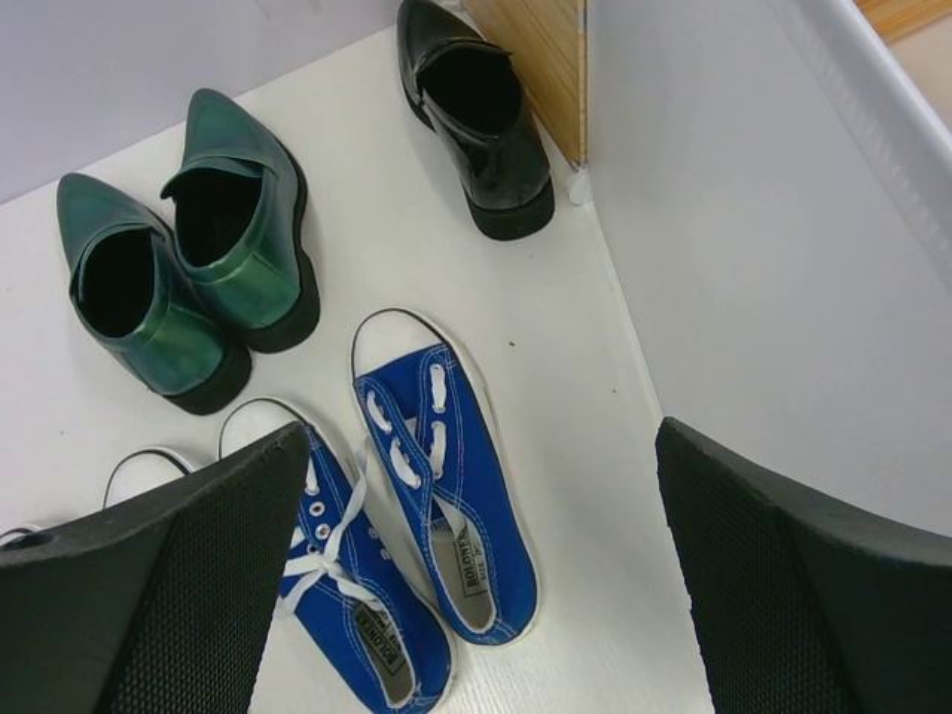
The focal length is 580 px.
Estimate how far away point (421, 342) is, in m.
0.428
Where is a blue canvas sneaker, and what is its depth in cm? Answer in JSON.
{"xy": [378, 632], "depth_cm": 34.3}
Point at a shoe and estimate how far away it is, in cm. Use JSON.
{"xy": [464, 92], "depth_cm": 47.6}
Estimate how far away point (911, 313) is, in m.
0.132
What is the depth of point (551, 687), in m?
0.362
